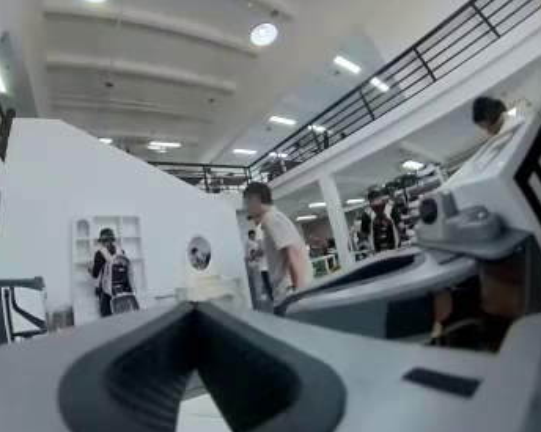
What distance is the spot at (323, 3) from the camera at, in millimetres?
3971mm from the camera.
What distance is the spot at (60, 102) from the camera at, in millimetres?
4015mm from the camera.
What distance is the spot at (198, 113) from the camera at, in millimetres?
6580mm from the camera.
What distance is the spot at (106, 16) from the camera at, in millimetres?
2748mm from the camera.
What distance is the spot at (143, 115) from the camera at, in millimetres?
5823mm from the camera.
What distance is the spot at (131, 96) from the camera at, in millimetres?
4966mm from the camera.
